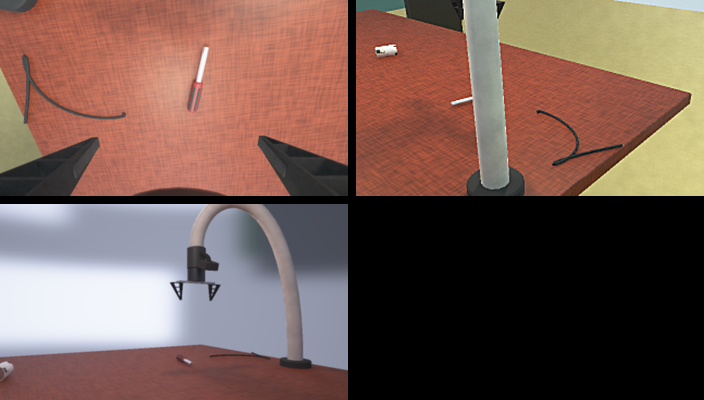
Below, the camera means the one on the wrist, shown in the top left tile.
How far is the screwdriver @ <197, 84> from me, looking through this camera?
27 centimeters.
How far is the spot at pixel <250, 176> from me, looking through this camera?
35 centimeters.
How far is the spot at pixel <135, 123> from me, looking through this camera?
32 centimeters.
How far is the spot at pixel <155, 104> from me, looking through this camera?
30 centimeters.
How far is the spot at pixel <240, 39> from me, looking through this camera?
26 centimeters.
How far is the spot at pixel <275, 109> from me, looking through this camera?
30 centimeters.
